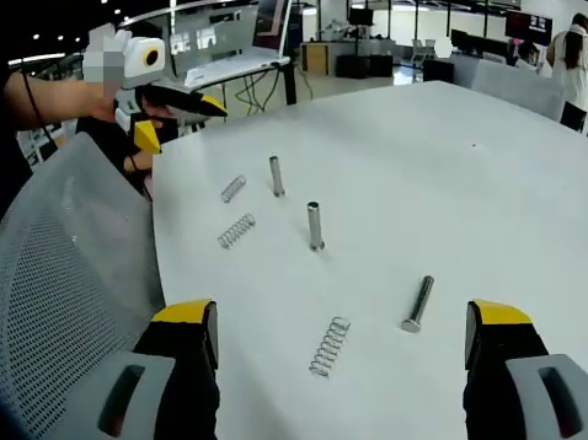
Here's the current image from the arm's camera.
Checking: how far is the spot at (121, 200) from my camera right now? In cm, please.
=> 32.7
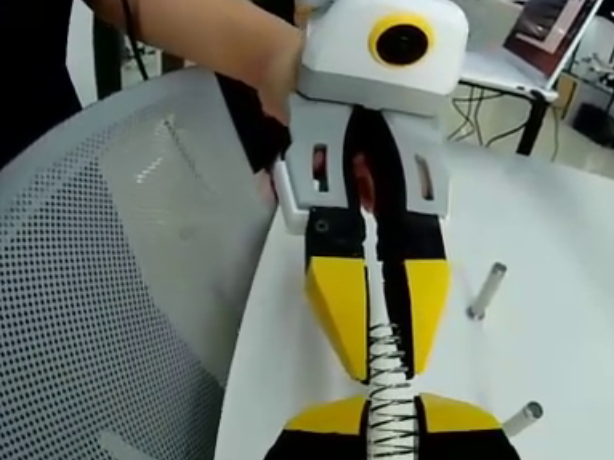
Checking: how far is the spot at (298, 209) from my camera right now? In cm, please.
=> 13.9
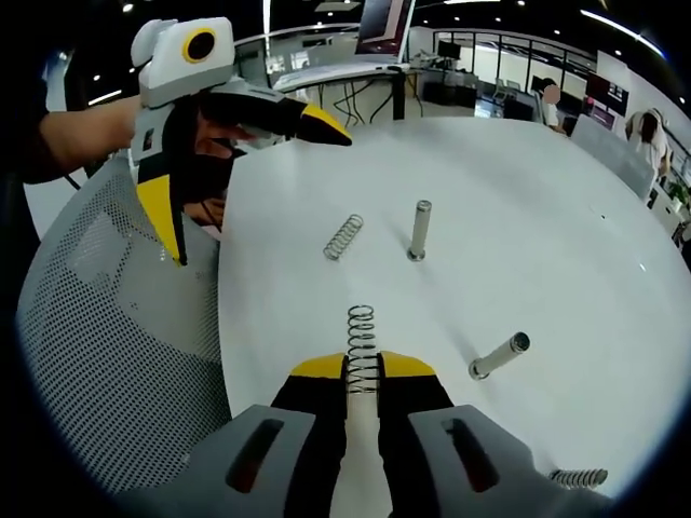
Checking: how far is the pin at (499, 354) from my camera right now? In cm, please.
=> 10.1
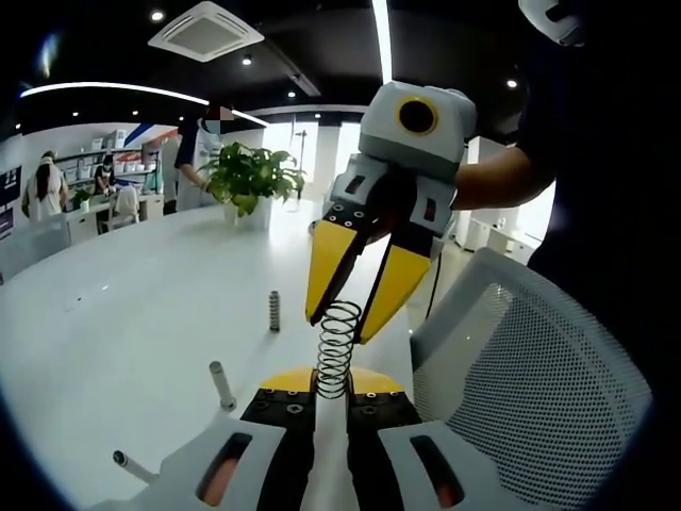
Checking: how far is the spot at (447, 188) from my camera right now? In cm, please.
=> 14.2
